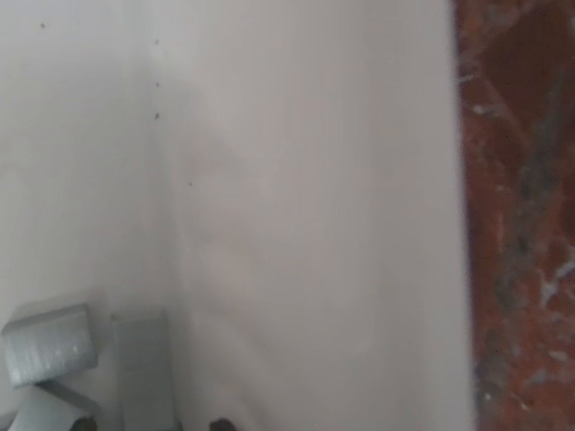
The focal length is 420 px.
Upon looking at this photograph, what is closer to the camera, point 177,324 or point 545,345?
point 177,324

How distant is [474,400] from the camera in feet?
0.47

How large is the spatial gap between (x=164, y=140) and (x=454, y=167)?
0.259 feet

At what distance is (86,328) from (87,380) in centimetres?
1.3

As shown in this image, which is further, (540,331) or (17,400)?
(540,331)

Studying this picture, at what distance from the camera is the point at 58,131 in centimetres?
8.3

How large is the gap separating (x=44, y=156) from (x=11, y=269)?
25 mm

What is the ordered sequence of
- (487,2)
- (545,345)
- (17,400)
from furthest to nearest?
(545,345) > (487,2) > (17,400)

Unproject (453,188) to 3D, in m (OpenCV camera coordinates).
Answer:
(0.040, -0.007, 0.133)

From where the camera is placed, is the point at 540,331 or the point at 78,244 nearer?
the point at 78,244

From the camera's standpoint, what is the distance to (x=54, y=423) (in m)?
0.09

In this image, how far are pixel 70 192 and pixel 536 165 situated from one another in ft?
0.40

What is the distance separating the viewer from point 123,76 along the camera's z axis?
0.289 ft

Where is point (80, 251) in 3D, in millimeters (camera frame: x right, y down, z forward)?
(-46, 8, 88)

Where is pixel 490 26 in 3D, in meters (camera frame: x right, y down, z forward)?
(0.049, -0.046, 0.130)

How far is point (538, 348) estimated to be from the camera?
14.9cm

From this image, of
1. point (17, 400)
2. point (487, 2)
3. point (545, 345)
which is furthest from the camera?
point (545, 345)

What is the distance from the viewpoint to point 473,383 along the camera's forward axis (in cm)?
14.2

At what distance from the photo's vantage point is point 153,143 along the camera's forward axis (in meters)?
0.09

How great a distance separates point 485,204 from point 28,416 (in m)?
0.13

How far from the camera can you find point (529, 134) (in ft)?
0.46

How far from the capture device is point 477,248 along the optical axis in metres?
0.14

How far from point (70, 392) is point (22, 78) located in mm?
68
